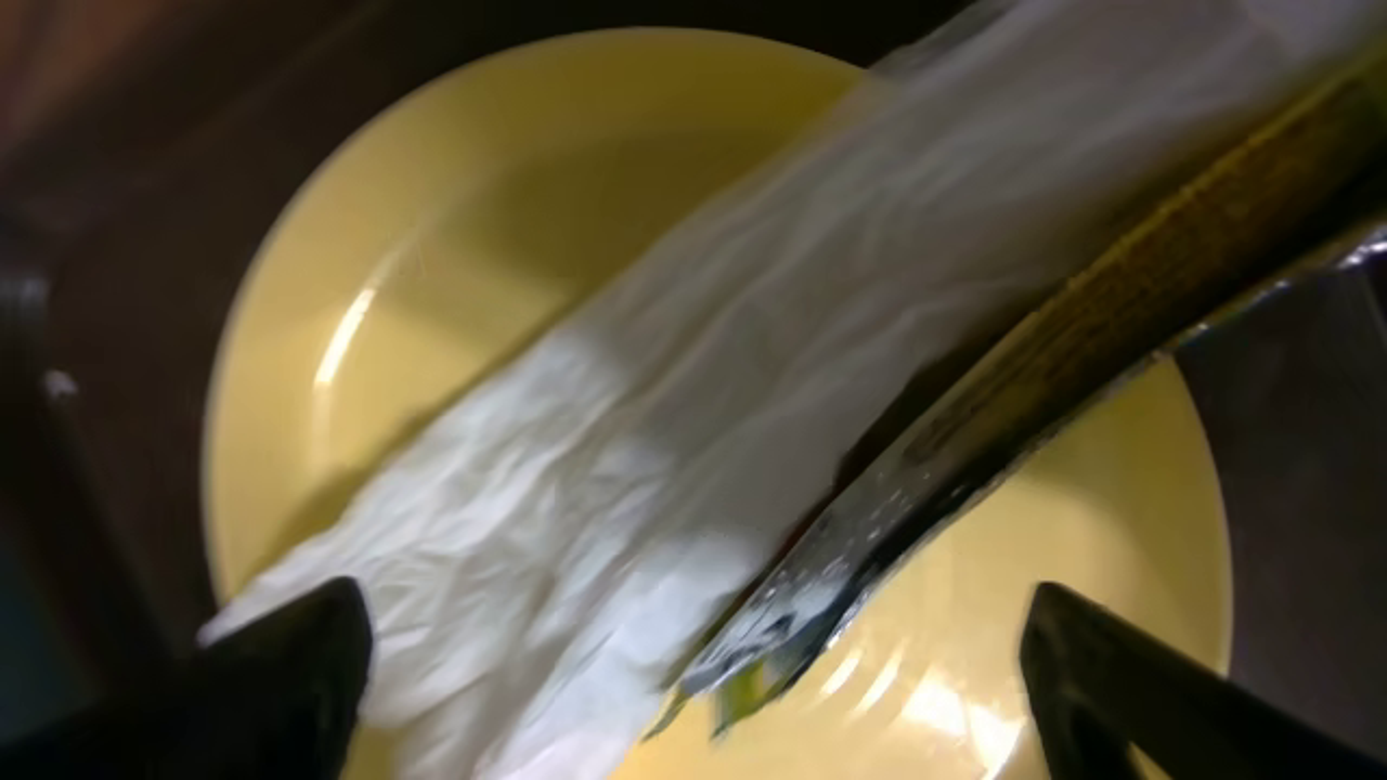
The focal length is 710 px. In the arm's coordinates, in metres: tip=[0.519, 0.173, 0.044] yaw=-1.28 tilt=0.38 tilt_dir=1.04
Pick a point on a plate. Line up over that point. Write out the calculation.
Plate: pixel (508, 185)
Spot straight below the gripper: (742, 542)
Offset right in the image ≈ -0.048 m
Offset up in the image ≈ 0.067 m
Image right, in the arm's axes = (cos(yaw), sin(yaw)) = (cos(-1.28), sin(-1.28)) = (0.287, -0.958)
Image up, in the arm's axes = (-sin(yaw), cos(yaw)) = (0.958, 0.287)
Move = offset right × image right + offset up × image up = -0.048 × (0.287, -0.958) + 0.067 × (0.958, 0.287) = (0.050, 0.065) m
Target = tip + move = (0.519, 0.173) + (0.050, 0.065) = (0.569, 0.238) m
Distance to move = √(0.050² + 0.065²) = 0.082 m
Already lined up (within 0.02 m)? 0.082 ≥ 0.02, so no
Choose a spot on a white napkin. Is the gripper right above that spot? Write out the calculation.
White napkin: pixel (560, 531)
Spot straight below the gripper: (742, 542)
Offset right in the image ≈ -0.039 m
Offset up in the image ≈ -0.003 m
Image right, in the arm's axes = (cos(yaw), sin(yaw)) = (cos(-1.28), sin(-1.28)) = (0.287, -0.958)
Image up, in the arm's axes = (-sin(yaw), cos(yaw)) = (0.958, 0.287)
Move = offset right × image right + offset up × image up = -0.039 × (0.287, -0.958) + (-0.003) × (0.958, 0.287) = (-0.014, 0.037) m
Target = tip + move = (0.519, 0.173) + (-0.014, 0.037) = (0.505, 0.210) m
Distance to move = √((-0.014)² + 0.037²) = 0.040 m
Lined up (within 0.02 m)? 0.040 ≥ 0.02, so no
